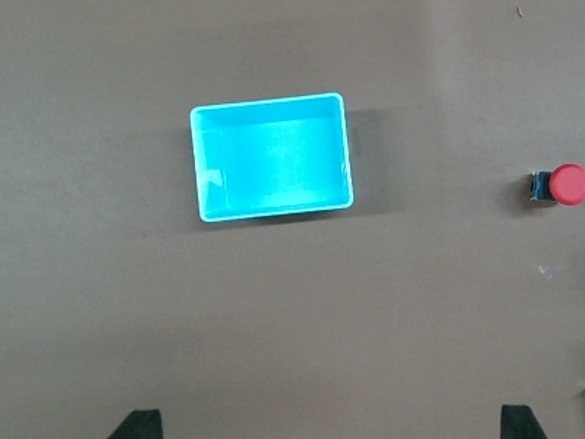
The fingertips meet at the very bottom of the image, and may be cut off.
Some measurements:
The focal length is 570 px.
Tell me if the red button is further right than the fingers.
Yep
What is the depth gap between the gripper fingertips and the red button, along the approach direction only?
368 mm
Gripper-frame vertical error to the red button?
Up: 49 mm
